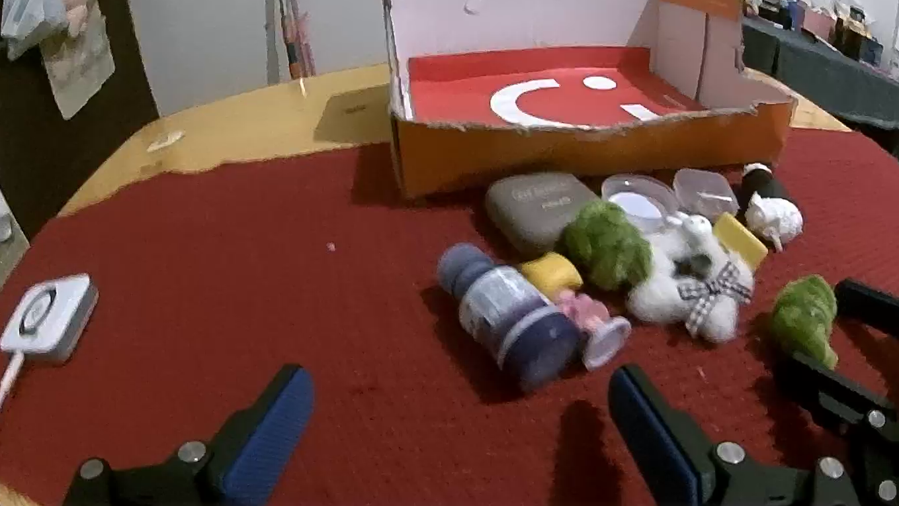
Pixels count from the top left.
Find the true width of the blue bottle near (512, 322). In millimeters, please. 27 mm
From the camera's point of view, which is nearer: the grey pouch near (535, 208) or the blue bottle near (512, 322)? the blue bottle
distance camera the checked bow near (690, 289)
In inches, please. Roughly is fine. 6 in
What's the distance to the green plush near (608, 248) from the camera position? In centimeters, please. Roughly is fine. 15 cm
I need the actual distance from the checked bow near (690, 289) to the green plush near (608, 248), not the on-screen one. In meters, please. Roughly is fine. 0.04 m
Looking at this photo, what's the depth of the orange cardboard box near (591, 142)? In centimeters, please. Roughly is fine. 19 cm
